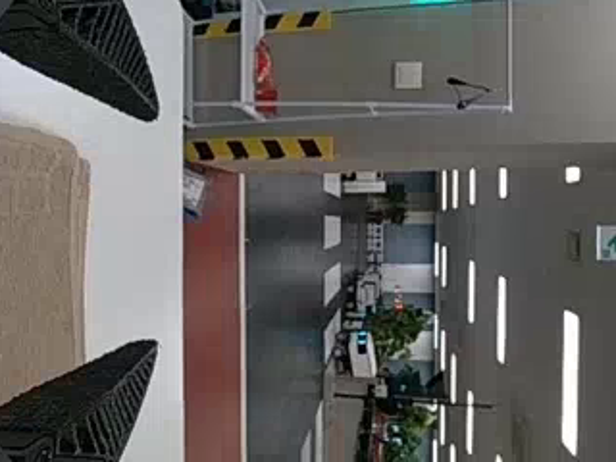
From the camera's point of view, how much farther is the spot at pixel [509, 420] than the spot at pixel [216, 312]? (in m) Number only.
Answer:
2.85
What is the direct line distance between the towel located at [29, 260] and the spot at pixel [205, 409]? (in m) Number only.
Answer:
2.42
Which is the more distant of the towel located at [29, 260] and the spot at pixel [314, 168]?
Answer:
spot at pixel [314, 168]
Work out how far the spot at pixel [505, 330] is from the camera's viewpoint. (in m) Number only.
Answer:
5.87
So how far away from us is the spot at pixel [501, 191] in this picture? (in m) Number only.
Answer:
5.95
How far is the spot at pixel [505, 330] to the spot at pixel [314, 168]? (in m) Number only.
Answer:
4.70
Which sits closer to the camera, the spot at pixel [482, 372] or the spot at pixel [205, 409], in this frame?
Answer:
spot at pixel [205, 409]
